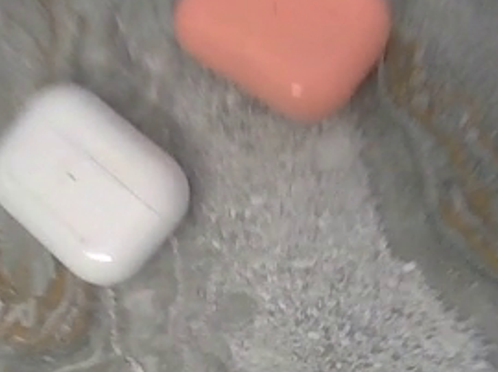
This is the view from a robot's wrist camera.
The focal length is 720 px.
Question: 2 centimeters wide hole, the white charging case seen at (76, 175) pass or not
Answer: No

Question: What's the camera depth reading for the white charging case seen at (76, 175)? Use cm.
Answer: 20.8

